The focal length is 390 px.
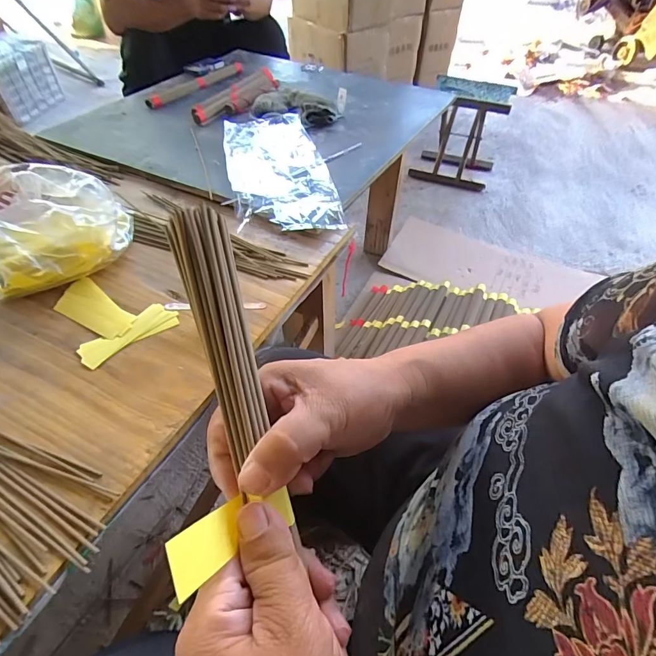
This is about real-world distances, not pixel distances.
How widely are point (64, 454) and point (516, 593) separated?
1.305 feet

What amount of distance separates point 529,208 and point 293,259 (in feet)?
3.993

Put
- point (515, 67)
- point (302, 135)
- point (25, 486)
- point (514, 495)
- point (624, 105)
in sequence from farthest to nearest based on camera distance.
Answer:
point (515, 67), point (624, 105), point (302, 135), point (25, 486), point (514, 495)

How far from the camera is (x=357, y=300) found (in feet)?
3.619

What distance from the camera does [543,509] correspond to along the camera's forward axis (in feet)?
0.523

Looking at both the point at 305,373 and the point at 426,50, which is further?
the point at 426,50

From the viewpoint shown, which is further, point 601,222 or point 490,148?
point 490,148

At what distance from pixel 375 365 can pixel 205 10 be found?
52.20 inches

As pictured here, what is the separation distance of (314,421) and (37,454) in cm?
34.3

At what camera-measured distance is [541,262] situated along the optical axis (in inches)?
48.59

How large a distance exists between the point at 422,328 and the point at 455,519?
2.287ft

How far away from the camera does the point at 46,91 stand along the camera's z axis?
2.087m

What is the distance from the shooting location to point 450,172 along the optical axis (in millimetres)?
1572

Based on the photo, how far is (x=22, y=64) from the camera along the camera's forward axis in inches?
76.38

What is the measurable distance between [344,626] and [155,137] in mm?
932

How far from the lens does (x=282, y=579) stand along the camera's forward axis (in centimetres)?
14.8

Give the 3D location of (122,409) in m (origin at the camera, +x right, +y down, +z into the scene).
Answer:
(-0.217, 0.087, 0.409)

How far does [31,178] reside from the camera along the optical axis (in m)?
0.539

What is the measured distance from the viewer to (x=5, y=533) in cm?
32.2

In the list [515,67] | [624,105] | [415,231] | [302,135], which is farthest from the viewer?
[515,67]

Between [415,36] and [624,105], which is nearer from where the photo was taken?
[415,36]

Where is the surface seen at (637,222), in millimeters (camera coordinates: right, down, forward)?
(1069, -361, 1372)

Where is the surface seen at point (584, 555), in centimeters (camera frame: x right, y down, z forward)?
(8.9, 7.9, 13.3)
